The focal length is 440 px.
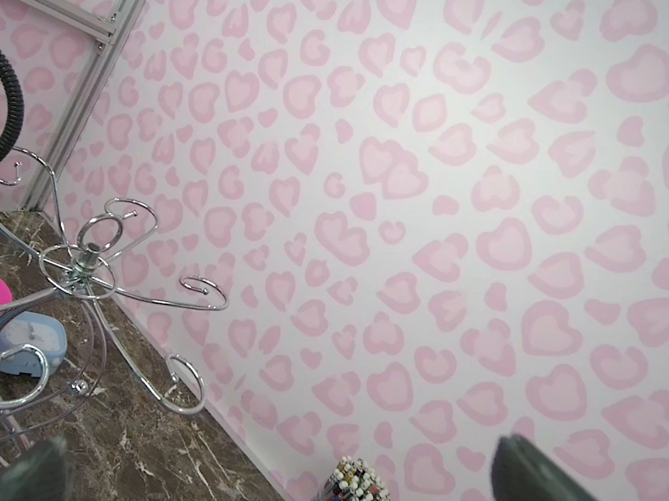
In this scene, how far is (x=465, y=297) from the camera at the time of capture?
2.250ft

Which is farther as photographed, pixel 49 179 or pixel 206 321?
pixel 49 179

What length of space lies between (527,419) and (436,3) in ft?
1.90

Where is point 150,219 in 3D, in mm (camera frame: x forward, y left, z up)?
(831, 369, 57)

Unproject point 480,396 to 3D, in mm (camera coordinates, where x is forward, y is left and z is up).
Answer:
(686, -203, -194)

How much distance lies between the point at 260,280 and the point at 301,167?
0.20 m

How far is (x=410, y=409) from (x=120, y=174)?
67.8 centimetres

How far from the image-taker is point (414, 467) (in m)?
0.72

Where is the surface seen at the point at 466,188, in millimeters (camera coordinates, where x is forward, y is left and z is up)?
(677, -189, 89)

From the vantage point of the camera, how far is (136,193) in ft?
2.75

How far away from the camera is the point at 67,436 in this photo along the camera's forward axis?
0.56 meters

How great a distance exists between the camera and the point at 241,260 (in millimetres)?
782

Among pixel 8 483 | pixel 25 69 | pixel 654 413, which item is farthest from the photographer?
pixel 25 69

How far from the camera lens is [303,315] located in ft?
2.48

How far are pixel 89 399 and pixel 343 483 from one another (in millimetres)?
376

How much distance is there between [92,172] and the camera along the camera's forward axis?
0.87 meters

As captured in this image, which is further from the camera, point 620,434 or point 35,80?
point 35,80

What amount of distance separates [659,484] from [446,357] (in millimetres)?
276

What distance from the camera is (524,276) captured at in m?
0.66

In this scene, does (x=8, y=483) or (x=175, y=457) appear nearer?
(x=8, y=483)

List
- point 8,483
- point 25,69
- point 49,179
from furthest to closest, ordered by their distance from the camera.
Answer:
1. point 49,179
2. point 25,69
3. point 8,483

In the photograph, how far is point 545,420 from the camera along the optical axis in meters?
0.66
